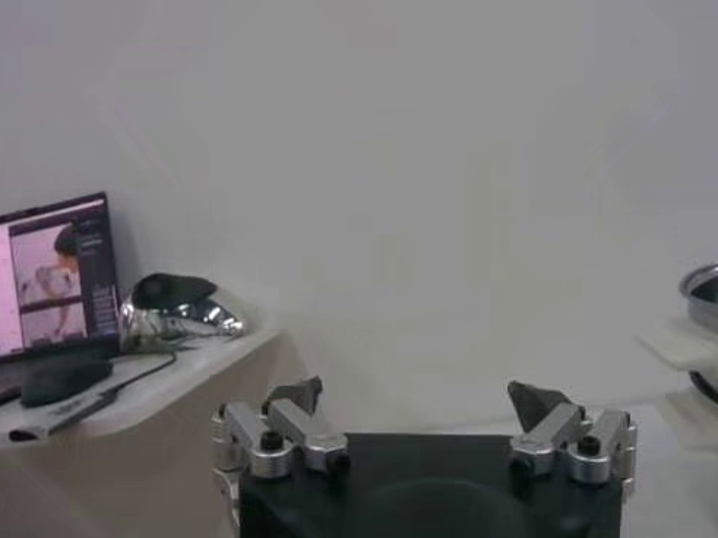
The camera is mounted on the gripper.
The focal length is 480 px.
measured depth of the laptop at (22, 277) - 33.9 in
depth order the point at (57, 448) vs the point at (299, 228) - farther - the point at (57, 448)
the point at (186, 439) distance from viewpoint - 33.5 in
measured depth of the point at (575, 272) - 25.8 in
